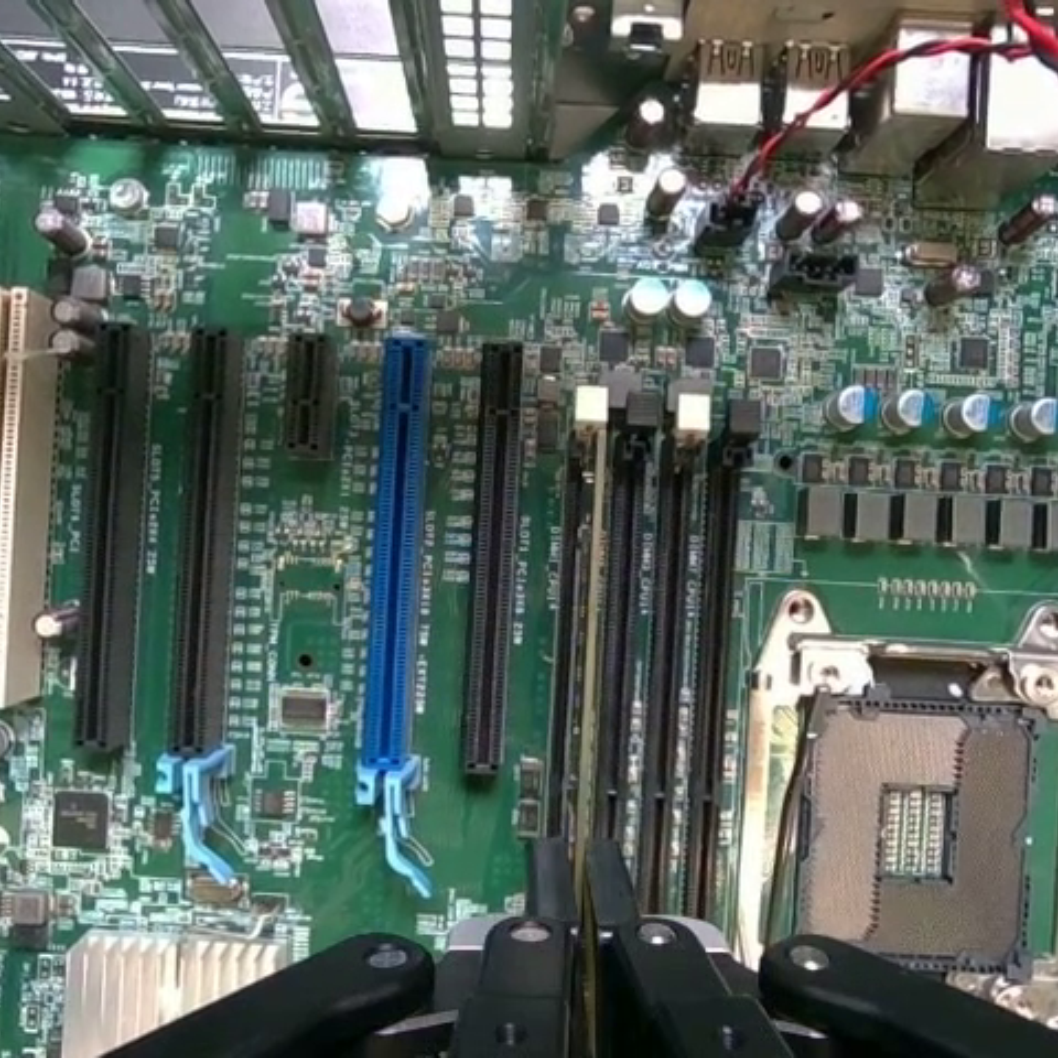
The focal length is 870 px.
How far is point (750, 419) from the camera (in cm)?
17.3
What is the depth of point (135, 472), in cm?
18.7
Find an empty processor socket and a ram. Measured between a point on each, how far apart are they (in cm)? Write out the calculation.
Empty processor socket: at (920, 827), depth ~ 18.9 cm
Ram: at (583, 664), depth ~ 18.9 cm
Offset across the image ~ 8.3 cm
Depth offset = 18.9 - 18.9 = 0.0 cm
Total distance = sqrt(offset across the image**2 + depth offset**2) = sqrt(8.3**2 + 0.0**2) = 8.3 cm
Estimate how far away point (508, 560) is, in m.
0.188
